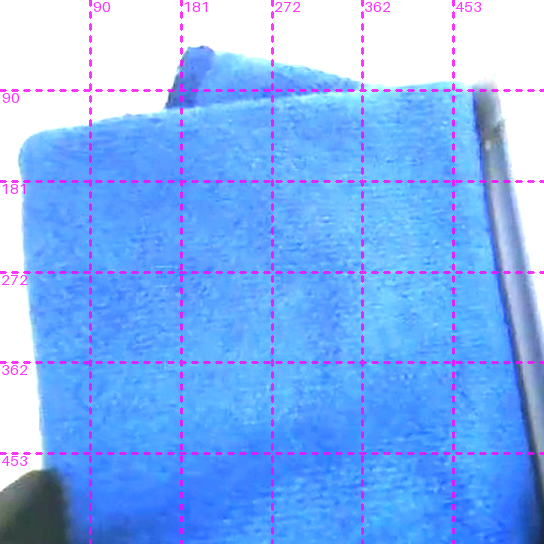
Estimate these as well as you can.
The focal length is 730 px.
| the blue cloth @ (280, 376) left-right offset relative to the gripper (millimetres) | 6 to the left |
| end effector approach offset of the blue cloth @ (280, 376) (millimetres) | 7 |
